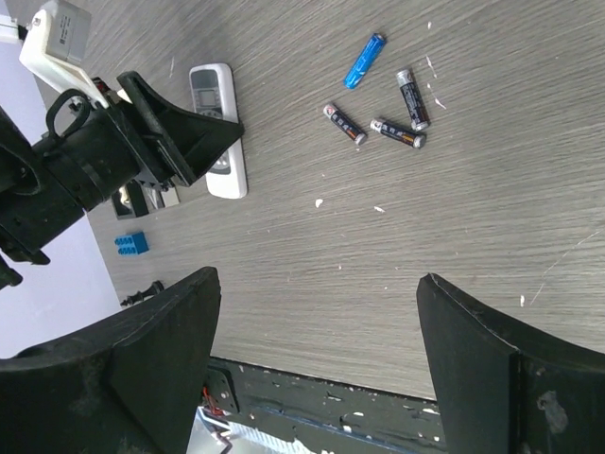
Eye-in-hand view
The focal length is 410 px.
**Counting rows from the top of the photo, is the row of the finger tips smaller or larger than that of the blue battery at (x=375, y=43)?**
larger

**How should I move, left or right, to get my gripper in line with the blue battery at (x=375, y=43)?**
right

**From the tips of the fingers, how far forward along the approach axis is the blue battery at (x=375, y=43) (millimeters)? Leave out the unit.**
198

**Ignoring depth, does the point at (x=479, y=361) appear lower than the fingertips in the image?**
yes

